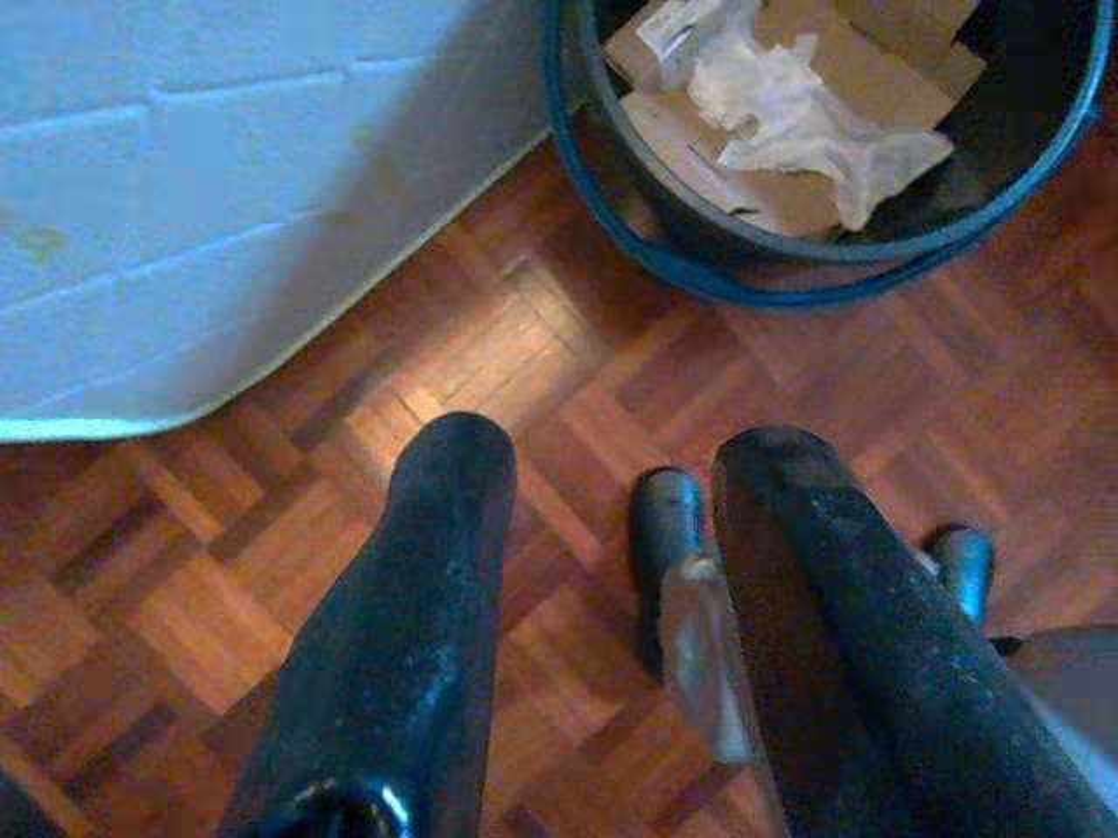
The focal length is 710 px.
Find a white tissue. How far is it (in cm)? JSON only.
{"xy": [766, 95], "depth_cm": 49.9}
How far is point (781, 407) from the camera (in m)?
0.667
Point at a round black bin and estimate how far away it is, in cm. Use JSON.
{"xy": [1050, 96], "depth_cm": 39.8}
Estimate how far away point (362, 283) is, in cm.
61.7
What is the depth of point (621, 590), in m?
0.667
